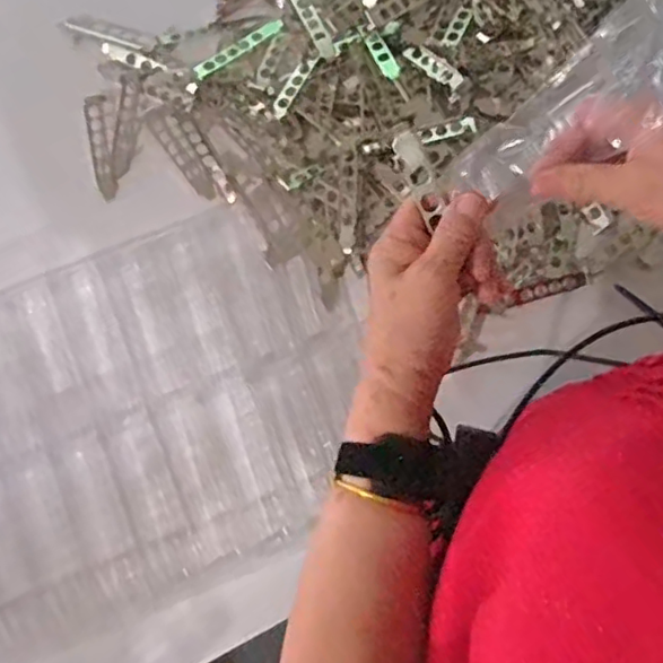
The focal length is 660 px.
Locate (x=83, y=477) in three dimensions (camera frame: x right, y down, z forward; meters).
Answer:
(-0.254, 0.148, 0.704)

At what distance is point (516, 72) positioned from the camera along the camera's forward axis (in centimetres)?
70.2

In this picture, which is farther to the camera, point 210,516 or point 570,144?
point 210,516

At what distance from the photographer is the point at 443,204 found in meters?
0.42

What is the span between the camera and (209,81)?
0.72 meters

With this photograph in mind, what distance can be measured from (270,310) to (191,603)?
0.982 ft

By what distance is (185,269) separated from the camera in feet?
2.35

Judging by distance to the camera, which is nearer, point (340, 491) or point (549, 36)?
point (340, 491)

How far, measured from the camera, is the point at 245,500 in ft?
2.23

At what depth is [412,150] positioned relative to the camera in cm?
68.2

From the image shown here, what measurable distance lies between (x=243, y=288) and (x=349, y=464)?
333 mm

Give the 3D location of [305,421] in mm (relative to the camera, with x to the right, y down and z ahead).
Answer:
(-26, 92, 691)

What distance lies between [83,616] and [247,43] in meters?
0.62

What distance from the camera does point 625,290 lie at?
25.82 inches

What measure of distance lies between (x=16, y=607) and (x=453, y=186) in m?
0.60

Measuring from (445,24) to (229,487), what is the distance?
55.2cm

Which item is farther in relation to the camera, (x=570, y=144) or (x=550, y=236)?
(x=550, y=236)

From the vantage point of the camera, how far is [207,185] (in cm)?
71.8

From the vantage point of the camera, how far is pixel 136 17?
0.97 m

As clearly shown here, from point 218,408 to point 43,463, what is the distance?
0.19 metres

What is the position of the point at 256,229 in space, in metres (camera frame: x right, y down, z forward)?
(-0.080, -0.111, 0.714)
